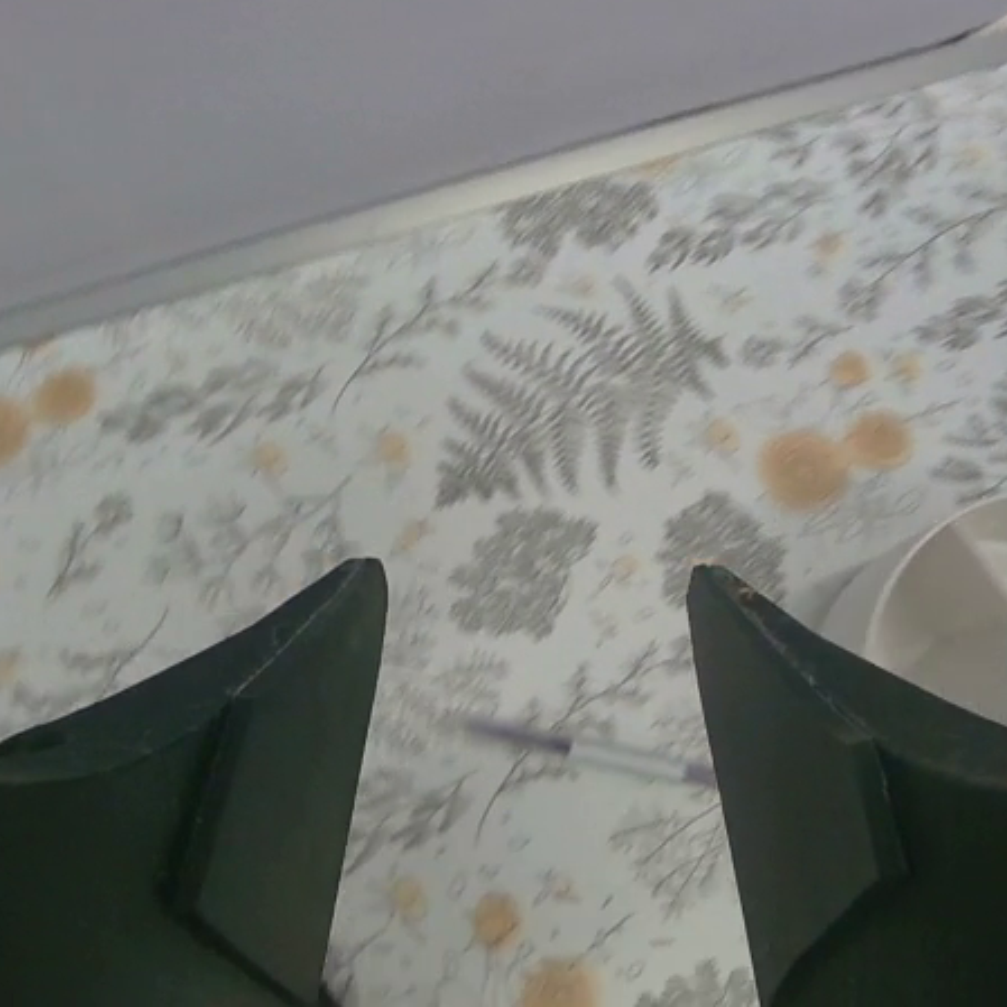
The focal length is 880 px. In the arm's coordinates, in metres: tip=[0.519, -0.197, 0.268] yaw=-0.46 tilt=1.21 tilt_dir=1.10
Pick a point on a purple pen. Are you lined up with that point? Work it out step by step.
Purple pen: pixel (638, 761)
Where the gripper would land if it went straight down: (521, 701)
Offset right in the image ≈ 0.049 m
Offset up in the image ≈ -0.025 m
Image right, in the arm's axes = (cos(yaw), sin(yaw)) = (cos(-0.46), sin(-0.46)) = (0.896, -0.444)
Image up, in the arm's axes = (-sin(yaw), cos(yaw)) = (0.444, 0.896)
Move = offset right × image right + offset up × image up = 0.049 × (0.896, -0.444) + (-0.025) × (0.444, 0.896) = (0.033, -0.044) m
Goal = tip + move = (0.519, -0.197) + (0.033, -0.044) = (0.552, -0.241) m
Length of the move = √(0.033² + (-0.044)²) = 0.055 m
Lined up (within 0.02 m)? 0.055 ≥ 0.02, so no
